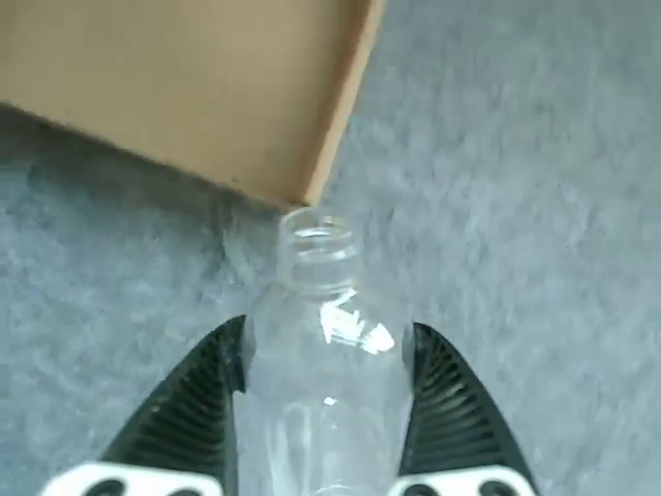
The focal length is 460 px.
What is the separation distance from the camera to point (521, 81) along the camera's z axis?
25.2 centimetres

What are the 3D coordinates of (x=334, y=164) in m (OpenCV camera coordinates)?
(-0.004, -0.041, 0.229)

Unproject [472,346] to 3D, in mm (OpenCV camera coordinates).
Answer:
(69, 52, 247)

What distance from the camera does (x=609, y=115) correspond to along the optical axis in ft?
0.872

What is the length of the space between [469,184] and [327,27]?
0.106 meters

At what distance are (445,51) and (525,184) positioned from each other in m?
0.082

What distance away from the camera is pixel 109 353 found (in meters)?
0.208

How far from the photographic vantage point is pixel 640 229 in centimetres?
27.1

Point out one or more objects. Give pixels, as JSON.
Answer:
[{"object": "clear bottle", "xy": [325, 404]}]

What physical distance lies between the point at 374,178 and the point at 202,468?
0.175 m

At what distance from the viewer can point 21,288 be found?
0.200 m

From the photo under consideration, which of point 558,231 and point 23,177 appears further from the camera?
point 558,231

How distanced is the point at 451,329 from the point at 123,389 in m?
0.161

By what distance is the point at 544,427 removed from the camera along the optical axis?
258mm

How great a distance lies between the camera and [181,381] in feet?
0.317

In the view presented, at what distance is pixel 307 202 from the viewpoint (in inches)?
7.23

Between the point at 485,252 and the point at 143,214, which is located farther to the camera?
the point at 485,252

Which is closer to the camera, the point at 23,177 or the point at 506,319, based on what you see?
the point at 23,177
